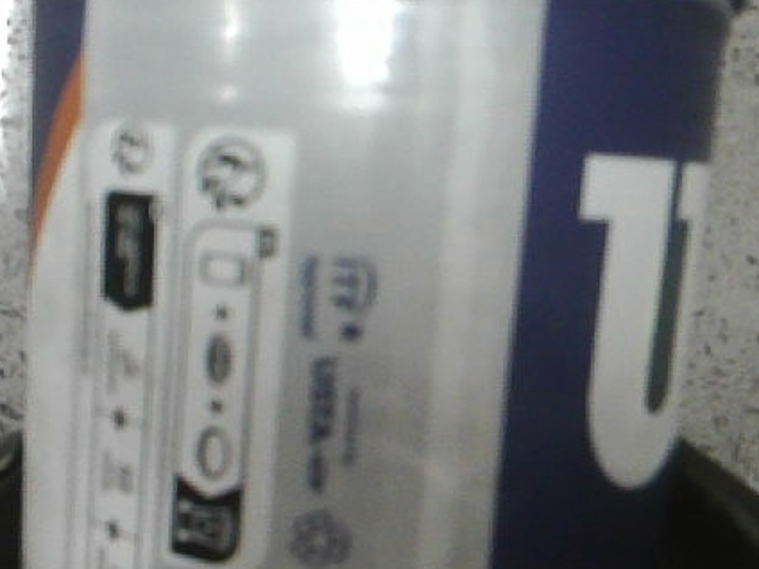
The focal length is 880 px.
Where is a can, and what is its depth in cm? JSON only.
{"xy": [371, 104], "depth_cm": 6.5}
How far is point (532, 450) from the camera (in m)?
0.072
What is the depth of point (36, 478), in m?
0.082
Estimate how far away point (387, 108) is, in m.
0.065
